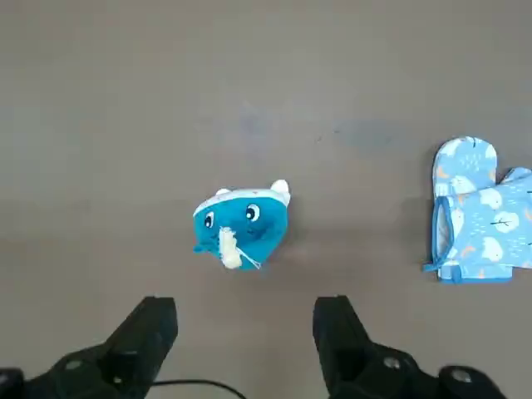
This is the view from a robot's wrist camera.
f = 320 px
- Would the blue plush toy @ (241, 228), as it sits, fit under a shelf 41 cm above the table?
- yes
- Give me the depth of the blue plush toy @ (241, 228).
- 42.4 cm.
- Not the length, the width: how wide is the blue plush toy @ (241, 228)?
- 13.2 cm wide.
